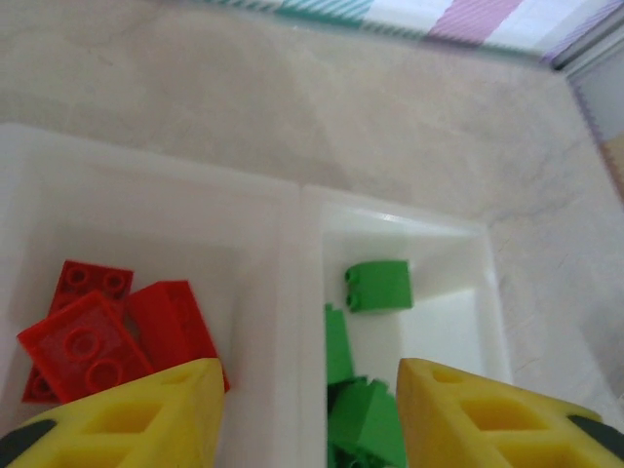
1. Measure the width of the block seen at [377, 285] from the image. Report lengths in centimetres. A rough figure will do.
roughly 4 cm
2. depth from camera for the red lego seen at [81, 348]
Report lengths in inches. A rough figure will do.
About 6 in.
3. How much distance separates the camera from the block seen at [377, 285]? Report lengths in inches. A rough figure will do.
Depth: 10 in.
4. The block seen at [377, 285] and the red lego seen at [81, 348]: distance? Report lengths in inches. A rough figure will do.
That's roughly 6 in.
